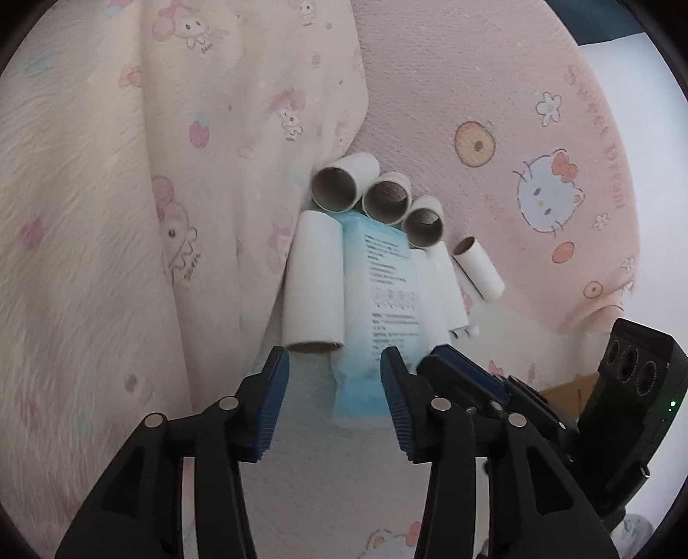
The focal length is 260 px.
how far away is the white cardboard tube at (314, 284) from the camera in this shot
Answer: I'd say 16.8 centimetres.
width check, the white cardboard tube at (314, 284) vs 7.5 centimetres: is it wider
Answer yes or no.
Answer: no
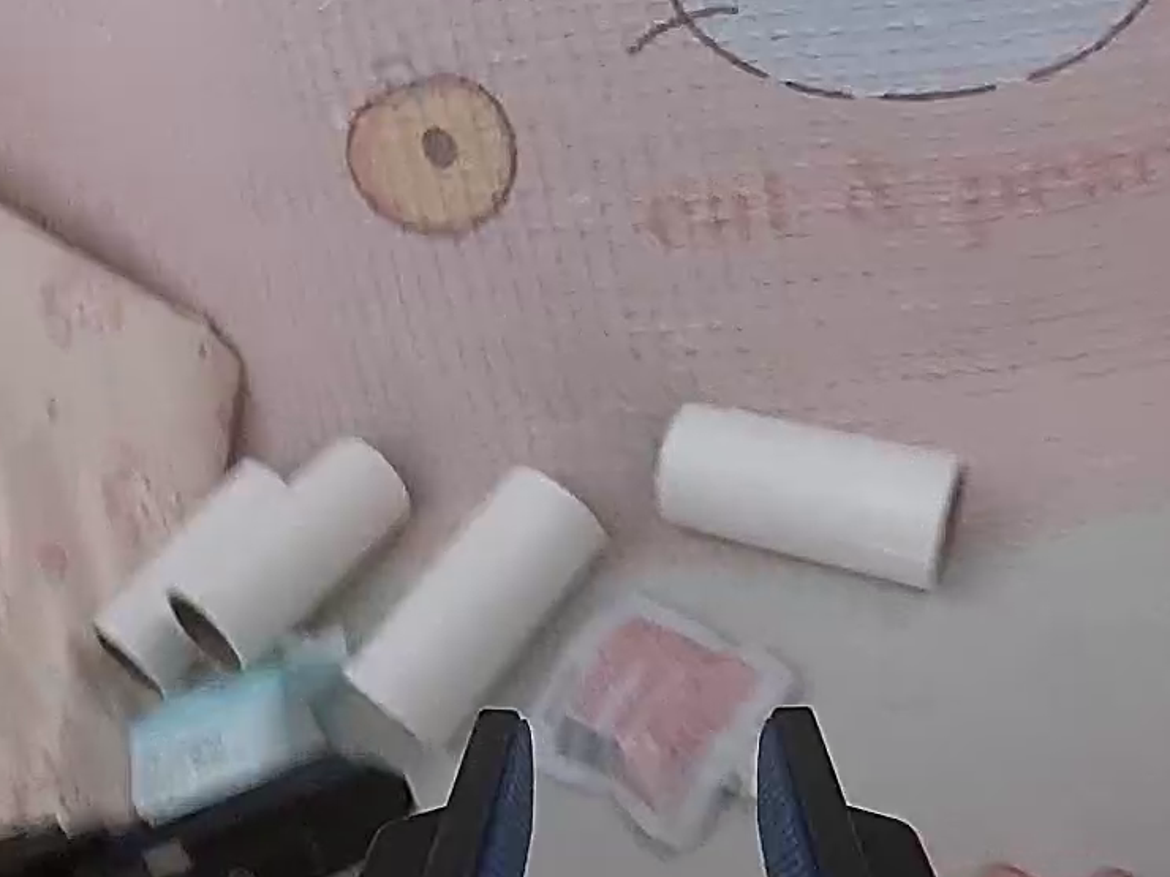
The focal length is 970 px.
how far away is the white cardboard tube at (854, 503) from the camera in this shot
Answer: I'd say 28.5 centimetres.
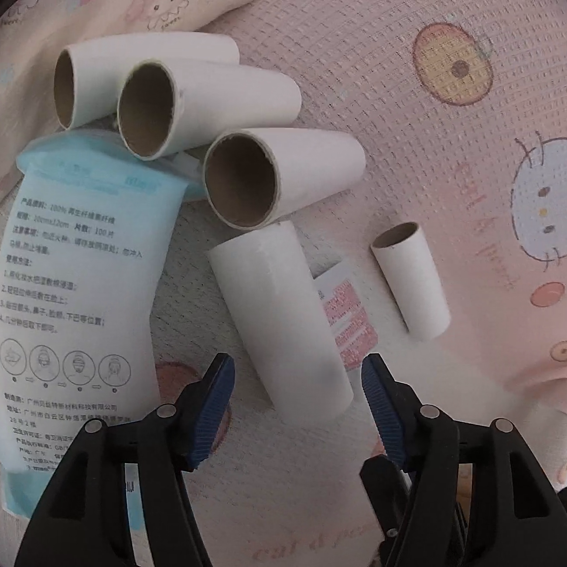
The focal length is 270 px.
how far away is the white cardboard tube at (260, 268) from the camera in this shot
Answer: I'd say 11.1 centimetres.
